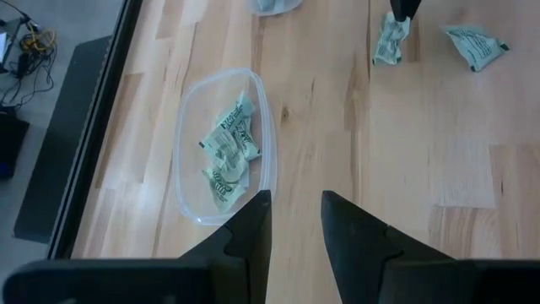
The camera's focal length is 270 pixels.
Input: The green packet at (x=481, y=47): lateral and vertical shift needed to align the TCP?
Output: right 15.7 centimetres and up 6.2 centimetres
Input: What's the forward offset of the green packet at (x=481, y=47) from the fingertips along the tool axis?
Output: 13.8 centimetres
